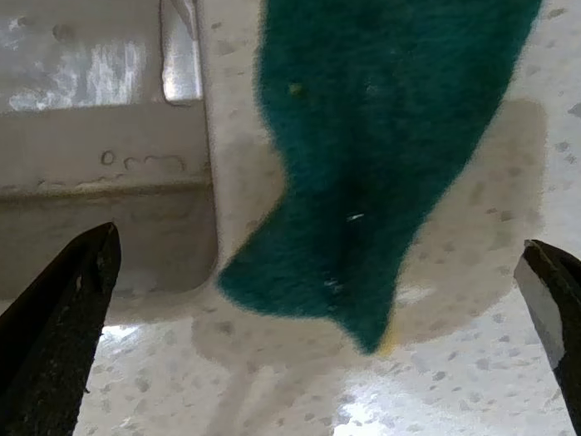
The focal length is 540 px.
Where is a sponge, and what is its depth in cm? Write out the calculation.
Pixel: (391, 48)
Edge pixels: (259, 80), (464, 166)
Span in pixels = √((464 - 259)² + (166 - 80)²) = 222 px
Physical span ≈ 5.5 cm
Distance = focal length · physical span / span in pixels = 540 · 5.5 / 222 = 13.4 cm
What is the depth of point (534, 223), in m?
0.140
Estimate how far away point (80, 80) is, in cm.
31.6
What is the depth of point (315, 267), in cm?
13.7
